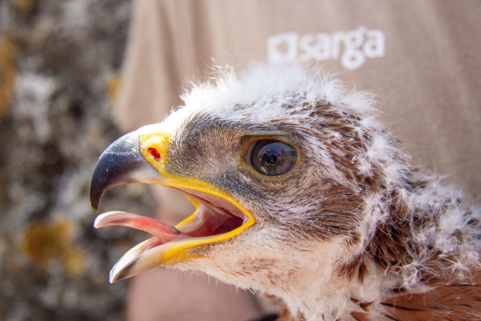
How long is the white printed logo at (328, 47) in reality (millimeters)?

83 millimeters

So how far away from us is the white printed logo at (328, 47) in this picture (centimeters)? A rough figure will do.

34 centimeters

